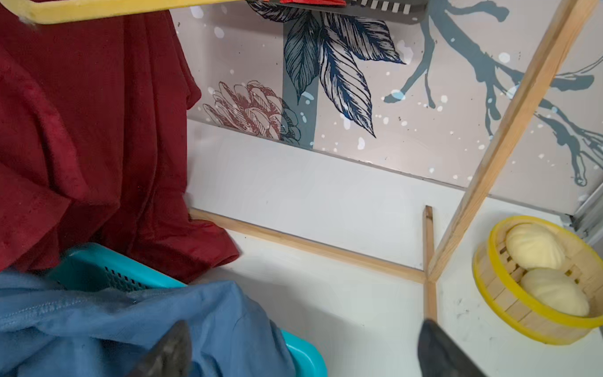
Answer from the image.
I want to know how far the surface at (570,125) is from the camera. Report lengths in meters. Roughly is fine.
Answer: 0.53
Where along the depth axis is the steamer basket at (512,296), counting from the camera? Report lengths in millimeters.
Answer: 426
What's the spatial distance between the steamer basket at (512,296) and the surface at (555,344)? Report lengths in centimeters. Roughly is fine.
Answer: 9
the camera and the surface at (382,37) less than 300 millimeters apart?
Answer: no
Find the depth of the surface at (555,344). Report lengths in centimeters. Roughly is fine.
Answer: 43
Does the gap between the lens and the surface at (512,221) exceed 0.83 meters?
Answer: no
